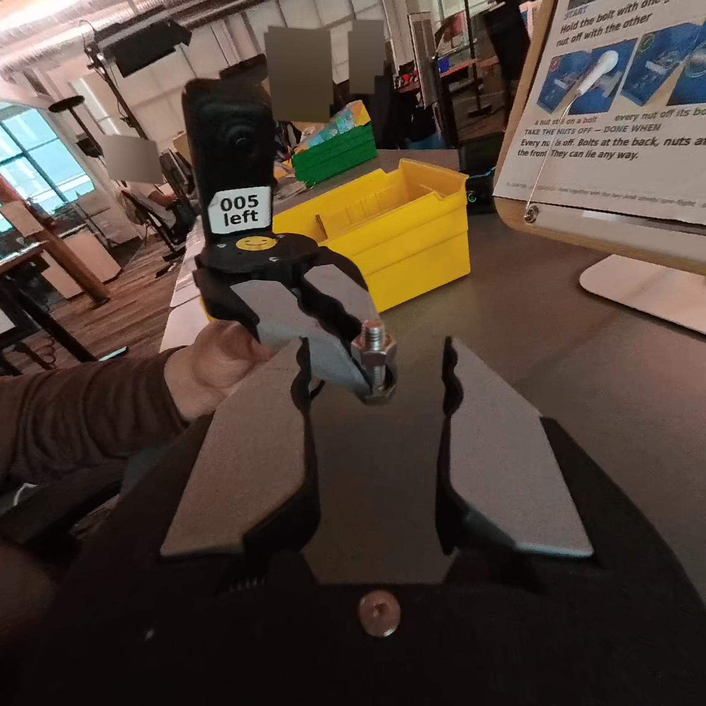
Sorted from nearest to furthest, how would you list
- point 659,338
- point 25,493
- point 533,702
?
point 533,702 < point 659,338 < point 25,493

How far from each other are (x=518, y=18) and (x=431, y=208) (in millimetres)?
2422

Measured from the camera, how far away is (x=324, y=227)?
1.681 feet

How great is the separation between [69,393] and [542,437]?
1.340 ft

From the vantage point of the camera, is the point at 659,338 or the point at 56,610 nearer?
the point at 56,610

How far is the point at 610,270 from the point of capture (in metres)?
0.305

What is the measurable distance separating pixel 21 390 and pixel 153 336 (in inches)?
116.23

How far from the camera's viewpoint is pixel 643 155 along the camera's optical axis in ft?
0.633

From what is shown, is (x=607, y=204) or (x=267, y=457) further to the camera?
(x=607, y=204)

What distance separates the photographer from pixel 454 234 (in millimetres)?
362

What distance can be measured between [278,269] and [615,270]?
0.295 m

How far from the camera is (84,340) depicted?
12.005ft

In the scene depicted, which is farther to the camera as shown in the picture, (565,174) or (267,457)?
(565,174)

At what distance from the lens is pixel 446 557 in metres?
0.178

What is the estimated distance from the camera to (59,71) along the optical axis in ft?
17.878

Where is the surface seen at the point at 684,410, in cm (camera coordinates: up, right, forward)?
(-3.4, 19.3, 18.9)

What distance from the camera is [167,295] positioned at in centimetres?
378.8

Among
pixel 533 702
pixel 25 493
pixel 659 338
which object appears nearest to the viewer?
pixel 533 702

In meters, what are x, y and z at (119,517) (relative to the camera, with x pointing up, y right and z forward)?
(-0.031, -0.044, 0.068)

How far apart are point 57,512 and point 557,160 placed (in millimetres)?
622

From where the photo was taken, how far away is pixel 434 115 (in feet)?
13.043

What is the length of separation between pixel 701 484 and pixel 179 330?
0.642 meters

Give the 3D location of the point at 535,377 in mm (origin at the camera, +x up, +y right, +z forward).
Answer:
(-19, 135, 249)
